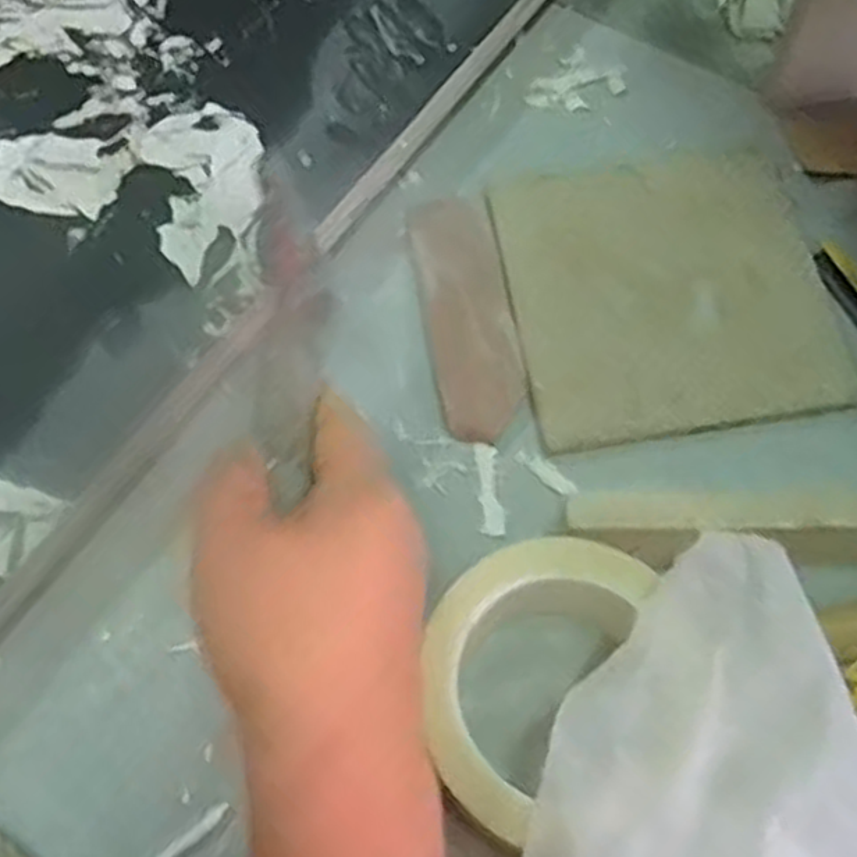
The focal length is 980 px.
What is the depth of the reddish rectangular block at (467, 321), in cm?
47.4
